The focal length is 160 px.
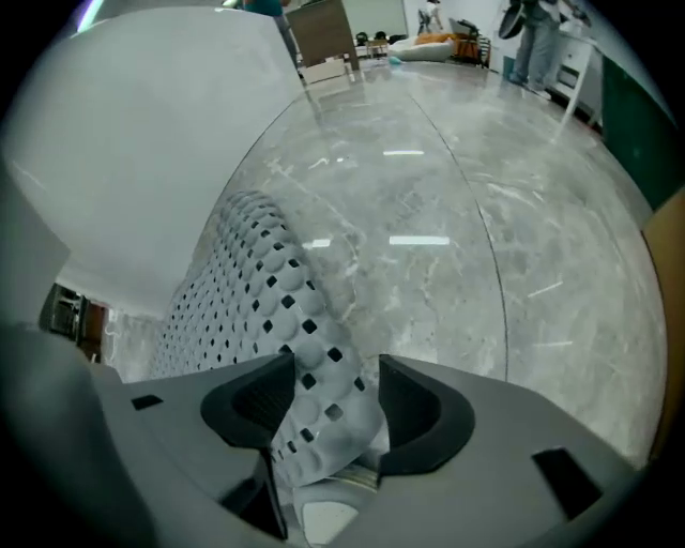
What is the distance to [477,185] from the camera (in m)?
0.16

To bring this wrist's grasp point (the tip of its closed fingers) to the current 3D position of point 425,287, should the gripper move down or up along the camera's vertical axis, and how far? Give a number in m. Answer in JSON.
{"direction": "up", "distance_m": 0.042}

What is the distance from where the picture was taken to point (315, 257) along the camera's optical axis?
19.4 centimetres

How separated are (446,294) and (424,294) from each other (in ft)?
0.07

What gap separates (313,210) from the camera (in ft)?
0.73

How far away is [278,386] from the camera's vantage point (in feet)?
0.24

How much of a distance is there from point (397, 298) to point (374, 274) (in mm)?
34

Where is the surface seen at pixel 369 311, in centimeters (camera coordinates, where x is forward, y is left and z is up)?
(15.5, -3.0, -3.6)

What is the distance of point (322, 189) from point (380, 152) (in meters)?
0.12

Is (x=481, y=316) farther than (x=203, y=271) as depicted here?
No

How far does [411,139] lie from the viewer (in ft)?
0.74

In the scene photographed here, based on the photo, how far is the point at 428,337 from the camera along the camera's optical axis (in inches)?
5.20

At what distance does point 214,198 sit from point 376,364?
49.1 cm

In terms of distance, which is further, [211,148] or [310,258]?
[211,148]

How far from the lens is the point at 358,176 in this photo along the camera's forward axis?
0.731 ft

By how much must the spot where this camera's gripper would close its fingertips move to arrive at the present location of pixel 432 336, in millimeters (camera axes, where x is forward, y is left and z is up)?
(25, -93, -3)

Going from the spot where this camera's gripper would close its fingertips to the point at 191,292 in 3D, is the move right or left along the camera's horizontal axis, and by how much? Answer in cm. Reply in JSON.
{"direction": "left", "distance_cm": 27.8}

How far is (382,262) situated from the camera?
0.17 m

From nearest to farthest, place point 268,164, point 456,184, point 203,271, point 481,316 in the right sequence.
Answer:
point 481,316 < point 456,184 < point 203,271 < point 268,164

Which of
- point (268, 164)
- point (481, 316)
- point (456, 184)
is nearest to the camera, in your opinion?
point (481, 316)

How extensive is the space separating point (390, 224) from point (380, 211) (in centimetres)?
2.3

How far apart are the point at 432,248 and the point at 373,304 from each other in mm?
88

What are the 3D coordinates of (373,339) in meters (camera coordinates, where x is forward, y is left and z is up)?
(0.146, -0.032, -0.061)

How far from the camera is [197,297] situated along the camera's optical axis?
0.23 metres

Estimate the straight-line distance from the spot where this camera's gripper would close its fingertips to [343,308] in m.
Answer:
0.06

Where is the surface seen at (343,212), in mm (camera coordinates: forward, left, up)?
(206, -5, 84)

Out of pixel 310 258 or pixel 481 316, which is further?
pixel 310 258
